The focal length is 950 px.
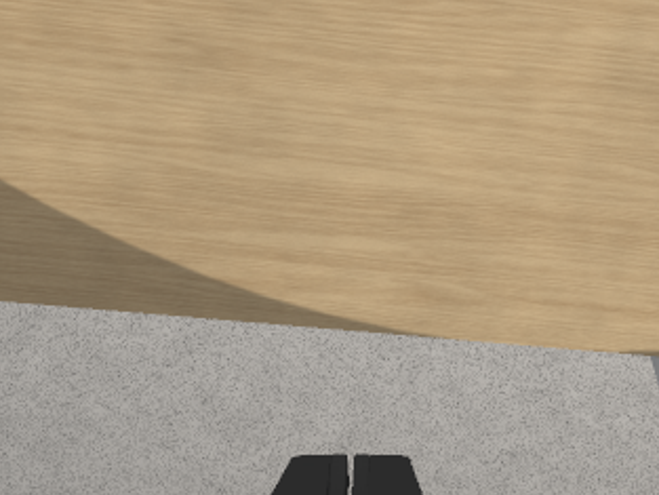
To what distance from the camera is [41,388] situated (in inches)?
77.09

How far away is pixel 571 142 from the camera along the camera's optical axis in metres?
0.470

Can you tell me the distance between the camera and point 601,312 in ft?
1.779

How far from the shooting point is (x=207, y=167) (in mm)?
494

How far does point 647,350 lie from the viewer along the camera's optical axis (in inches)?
22.03

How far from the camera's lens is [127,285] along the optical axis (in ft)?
1.801

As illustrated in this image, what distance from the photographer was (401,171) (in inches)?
19.20

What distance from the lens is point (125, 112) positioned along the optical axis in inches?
18.74

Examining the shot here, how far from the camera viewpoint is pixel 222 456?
6.782 feet

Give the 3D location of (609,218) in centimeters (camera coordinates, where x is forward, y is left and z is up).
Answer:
(49.8, -15.1, 1.6)
